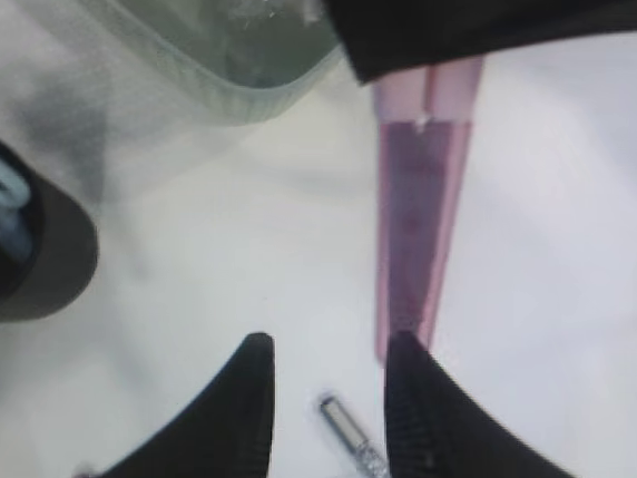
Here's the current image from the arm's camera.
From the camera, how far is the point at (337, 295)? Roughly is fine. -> 34 cm
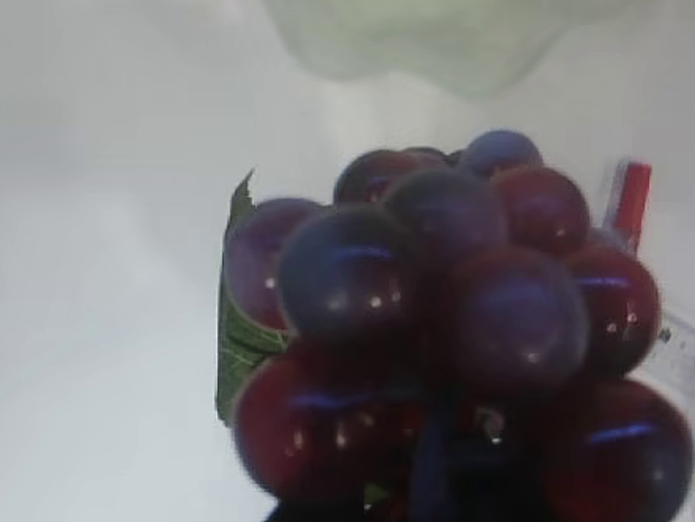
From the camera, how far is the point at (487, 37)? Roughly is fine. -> 38 cm
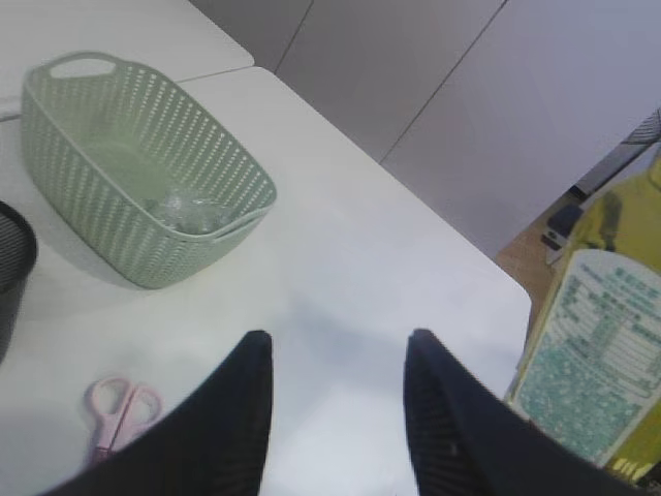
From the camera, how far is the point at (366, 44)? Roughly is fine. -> 131 cm
